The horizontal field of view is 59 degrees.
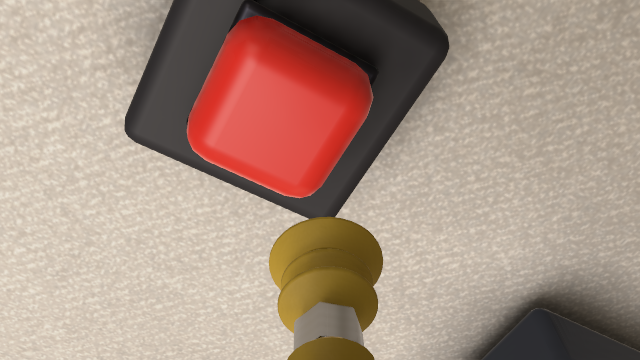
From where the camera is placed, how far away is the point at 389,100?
0.722ft

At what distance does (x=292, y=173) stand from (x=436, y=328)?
0.215m

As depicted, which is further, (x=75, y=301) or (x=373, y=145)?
(x=75, y=301)

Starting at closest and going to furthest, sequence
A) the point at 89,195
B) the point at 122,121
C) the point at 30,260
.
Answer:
the point at 122,121 → the point at 89,195 → the point at 30,260

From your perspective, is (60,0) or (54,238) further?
(54,238)

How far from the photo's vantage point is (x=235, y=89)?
18.5 centimetres

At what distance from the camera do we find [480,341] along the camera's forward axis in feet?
1.241

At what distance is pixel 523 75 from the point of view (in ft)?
0.917

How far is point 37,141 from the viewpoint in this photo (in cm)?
29.3

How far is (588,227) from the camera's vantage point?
1.082 ft

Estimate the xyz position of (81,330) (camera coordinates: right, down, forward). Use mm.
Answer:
(-155, 98, 366)

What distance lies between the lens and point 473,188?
31.4 cm

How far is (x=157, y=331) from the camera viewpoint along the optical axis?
36.7 cm

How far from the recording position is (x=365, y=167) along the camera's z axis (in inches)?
9.34

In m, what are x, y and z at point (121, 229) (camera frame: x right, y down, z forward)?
(-0.114, 0.028, 0.324)

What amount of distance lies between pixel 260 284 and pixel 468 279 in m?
0.129

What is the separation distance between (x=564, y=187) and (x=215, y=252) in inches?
7.99

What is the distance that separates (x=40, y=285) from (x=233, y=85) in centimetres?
23.5

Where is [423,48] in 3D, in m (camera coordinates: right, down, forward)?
(0.038, -0.049, 0.209)

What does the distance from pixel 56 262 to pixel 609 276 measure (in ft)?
1.105

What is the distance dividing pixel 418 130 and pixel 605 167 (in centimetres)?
10.7

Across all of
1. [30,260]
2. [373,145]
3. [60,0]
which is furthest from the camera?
[30,260]
